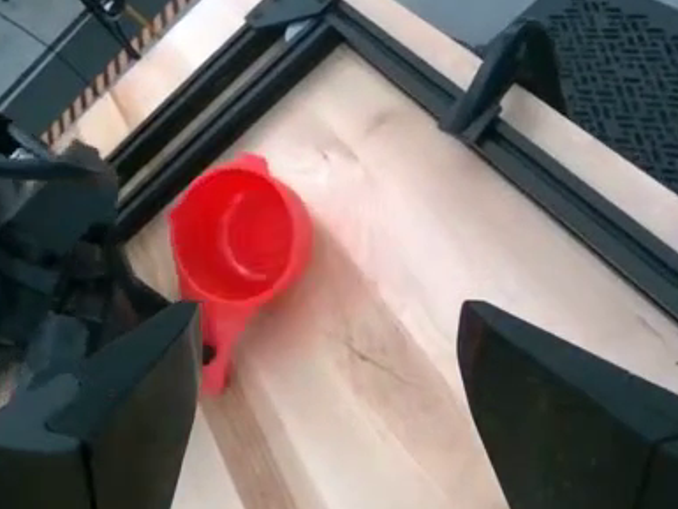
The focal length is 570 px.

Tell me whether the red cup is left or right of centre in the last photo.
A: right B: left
B
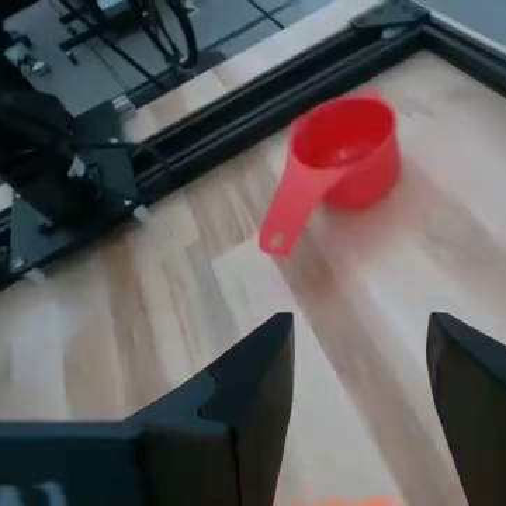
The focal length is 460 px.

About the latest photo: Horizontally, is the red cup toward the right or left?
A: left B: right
B
